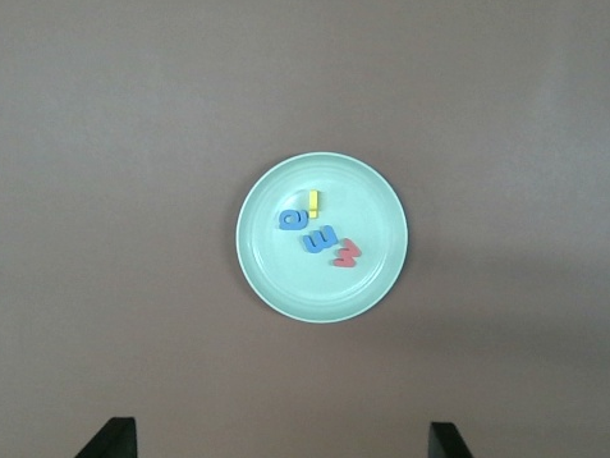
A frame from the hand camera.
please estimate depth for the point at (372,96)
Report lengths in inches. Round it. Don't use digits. twenty-three inches
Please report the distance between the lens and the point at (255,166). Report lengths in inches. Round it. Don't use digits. twenty-three inches
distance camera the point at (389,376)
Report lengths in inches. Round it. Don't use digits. twenty-four inches
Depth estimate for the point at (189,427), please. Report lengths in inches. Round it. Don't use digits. twenty-five inches
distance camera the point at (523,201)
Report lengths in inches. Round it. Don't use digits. twenty-four inches
